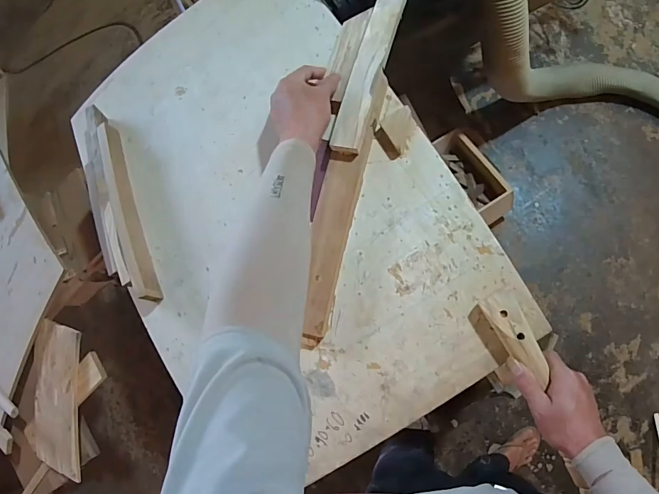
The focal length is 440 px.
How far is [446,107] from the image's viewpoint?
1.35 metres

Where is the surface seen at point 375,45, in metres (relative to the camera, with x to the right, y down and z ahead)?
(0.052, -0.291, 0.582)

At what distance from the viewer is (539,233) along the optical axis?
1395mm

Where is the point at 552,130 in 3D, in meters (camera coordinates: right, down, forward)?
(0.801, -0.463, 1.445)

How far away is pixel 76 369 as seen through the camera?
0.81 meters

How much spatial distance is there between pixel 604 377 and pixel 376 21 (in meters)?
1.38

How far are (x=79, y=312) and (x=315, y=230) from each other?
171.3cm

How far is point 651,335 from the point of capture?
122.7 centimetres

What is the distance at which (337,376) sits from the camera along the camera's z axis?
1.877ft

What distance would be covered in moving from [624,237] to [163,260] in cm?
146.5

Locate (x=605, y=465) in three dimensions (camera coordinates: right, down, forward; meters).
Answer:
(0.303, 0.243, 0.374)

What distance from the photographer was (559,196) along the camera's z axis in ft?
4.62

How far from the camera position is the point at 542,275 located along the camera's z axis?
1.38 m

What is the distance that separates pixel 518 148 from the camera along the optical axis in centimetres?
146.7

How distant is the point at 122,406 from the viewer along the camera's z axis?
5.747 ft

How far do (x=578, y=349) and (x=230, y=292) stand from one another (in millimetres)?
1361
